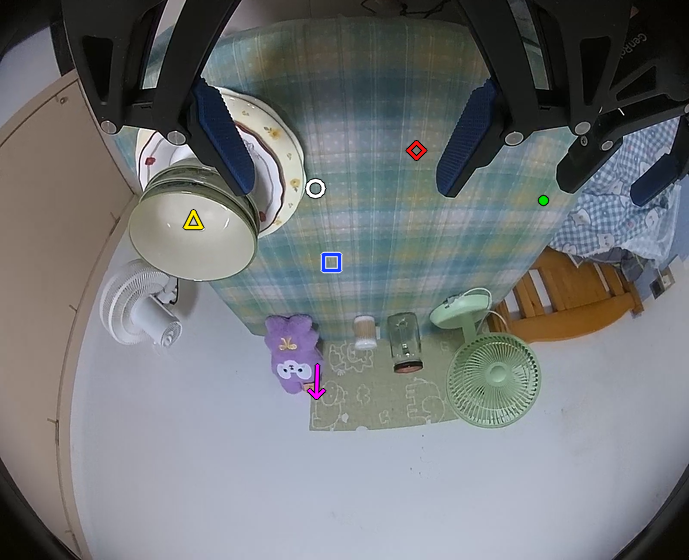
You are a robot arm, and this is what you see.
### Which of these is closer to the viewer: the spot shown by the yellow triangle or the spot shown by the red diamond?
The spot shown by the yellow triangle.

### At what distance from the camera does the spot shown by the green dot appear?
33.9 centimeters.

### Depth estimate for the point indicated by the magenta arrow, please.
66.0 centimeters.

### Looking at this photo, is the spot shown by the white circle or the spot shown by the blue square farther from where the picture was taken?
The spot shown by the blue square.

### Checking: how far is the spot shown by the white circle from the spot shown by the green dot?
36.4 centimeters.

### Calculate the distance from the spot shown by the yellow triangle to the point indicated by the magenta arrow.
59.3 centimeters.

